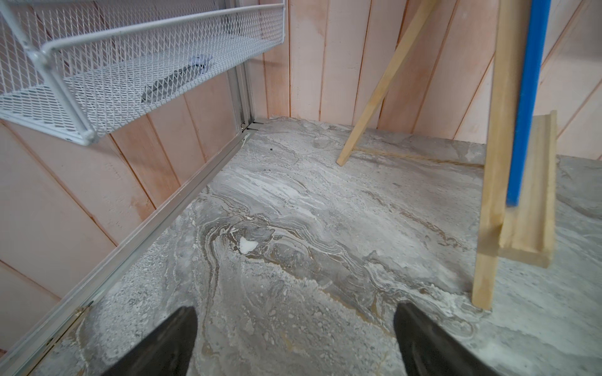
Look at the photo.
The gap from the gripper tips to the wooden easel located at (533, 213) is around 16.7 centimeters.
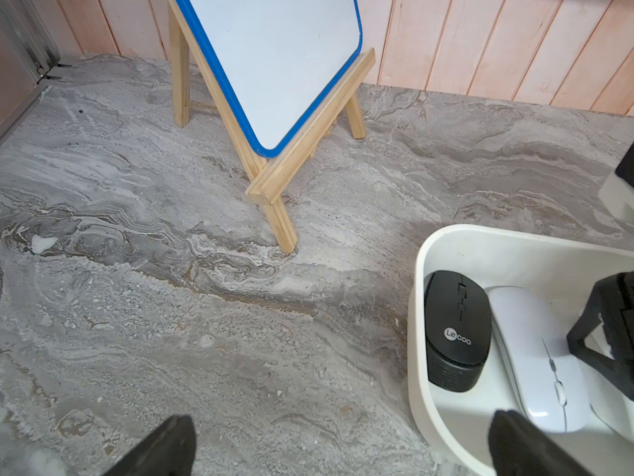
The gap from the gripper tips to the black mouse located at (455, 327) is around 16.9 centimeters.
